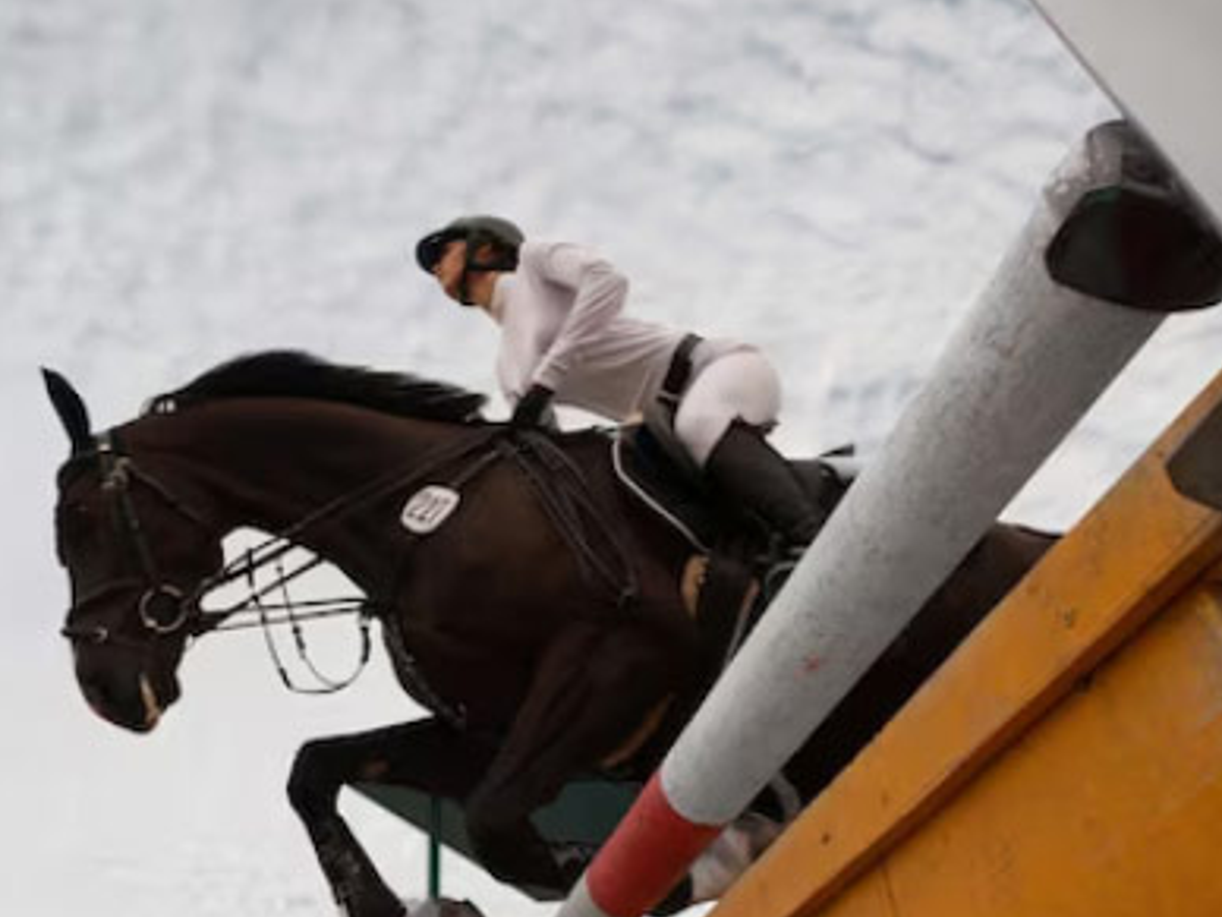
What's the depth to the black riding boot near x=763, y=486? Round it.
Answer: I'd say 330cm.
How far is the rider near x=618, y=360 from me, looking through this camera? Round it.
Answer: Close to 363cm.
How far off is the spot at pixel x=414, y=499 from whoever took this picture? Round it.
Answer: Roughly 354cm.
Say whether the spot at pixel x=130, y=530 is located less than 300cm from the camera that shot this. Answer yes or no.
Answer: No.
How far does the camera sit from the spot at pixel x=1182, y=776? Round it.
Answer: The depth is 157cm.
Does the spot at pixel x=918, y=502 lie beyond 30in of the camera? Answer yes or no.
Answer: Yes.
